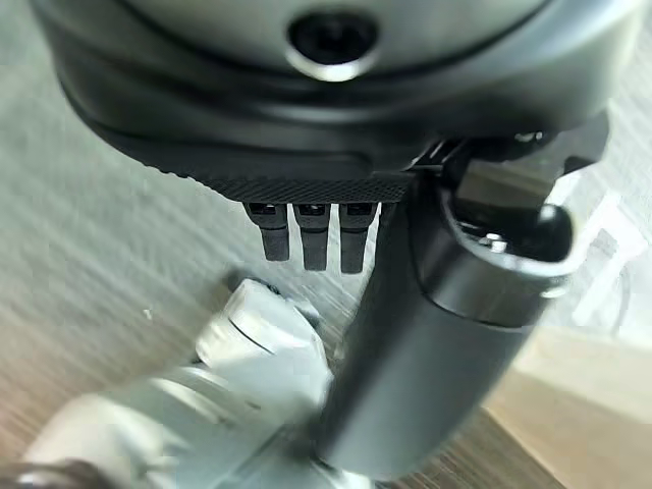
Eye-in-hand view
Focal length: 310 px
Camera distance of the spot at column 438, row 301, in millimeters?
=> Maybe 61 mm.
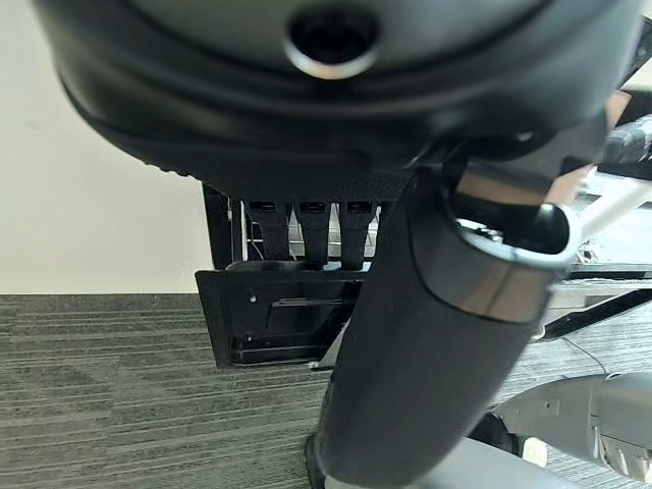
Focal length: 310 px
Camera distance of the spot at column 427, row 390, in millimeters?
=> Maybe 73 mm.
